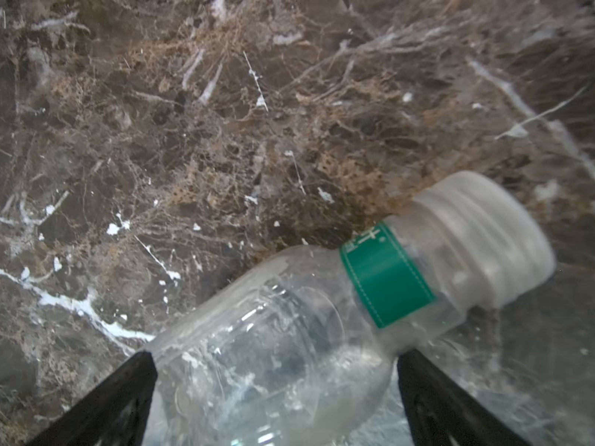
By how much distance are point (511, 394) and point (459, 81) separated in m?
0.132

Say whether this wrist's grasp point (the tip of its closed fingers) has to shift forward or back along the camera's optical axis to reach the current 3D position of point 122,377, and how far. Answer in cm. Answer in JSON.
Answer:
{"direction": "back", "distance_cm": 1.7}

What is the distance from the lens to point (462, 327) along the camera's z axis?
122mm

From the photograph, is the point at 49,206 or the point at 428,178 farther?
the point at 49,206

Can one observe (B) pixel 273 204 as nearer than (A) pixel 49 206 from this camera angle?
Yes

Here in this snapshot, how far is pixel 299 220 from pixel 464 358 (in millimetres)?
97

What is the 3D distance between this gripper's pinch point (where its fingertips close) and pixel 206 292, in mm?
74

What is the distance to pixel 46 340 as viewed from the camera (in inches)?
7.23

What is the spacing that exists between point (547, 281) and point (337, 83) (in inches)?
4.85

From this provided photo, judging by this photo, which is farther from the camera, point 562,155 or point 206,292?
point 206,292

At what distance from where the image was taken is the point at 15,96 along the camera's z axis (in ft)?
0.581

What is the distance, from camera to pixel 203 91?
0.469ft

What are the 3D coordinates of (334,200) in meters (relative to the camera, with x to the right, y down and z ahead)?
(0.018, -0.011, 0.131)

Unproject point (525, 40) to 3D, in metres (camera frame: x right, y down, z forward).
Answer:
(0.094, -0.071, 0.111)

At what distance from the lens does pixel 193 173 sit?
0.484ft

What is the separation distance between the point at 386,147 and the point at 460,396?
3.71 inches

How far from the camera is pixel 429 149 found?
12.1cm

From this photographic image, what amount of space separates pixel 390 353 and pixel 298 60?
0.442 feet

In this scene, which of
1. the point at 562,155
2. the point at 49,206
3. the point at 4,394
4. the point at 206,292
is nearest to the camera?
the point at 562,155

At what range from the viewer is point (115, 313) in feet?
0.548

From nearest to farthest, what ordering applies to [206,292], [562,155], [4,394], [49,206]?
[562,155] → [206,292] → [49,206] → [4,394]

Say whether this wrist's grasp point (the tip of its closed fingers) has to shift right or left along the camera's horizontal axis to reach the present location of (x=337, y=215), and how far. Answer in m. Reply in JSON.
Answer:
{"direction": "right", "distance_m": 0.029}

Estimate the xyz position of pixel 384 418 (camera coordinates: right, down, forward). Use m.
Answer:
(0.043, 0.093, 0.132)

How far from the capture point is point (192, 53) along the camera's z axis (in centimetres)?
14.3

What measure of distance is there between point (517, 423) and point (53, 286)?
0.965 ft

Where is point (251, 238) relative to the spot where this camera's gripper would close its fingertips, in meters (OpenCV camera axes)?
(-0.017, -0.041, 0.047)

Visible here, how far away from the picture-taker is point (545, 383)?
117 mm
